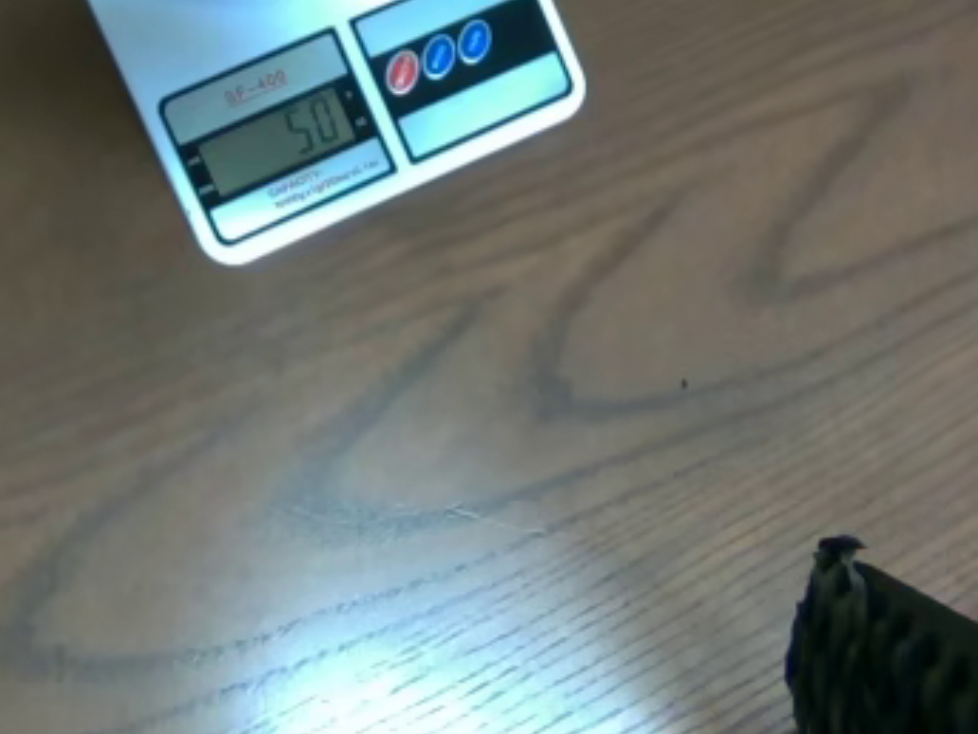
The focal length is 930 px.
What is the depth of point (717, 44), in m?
0.362
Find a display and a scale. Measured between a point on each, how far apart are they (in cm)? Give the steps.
Display: at (302, 129), depth ≈ 32.2 cm
Scale: at (345, 58), depth ≈ 32.4 cm
Gap across the image ≈ 2.9 cm
Depth gap = 32.4 − 32.2 = 0.2 cm
Total distance = √(gap across the image² + depth gap²) = √(2.9² + 0.2²) = 2.9 cm
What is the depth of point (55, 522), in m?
0.318
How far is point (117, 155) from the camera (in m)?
0.333
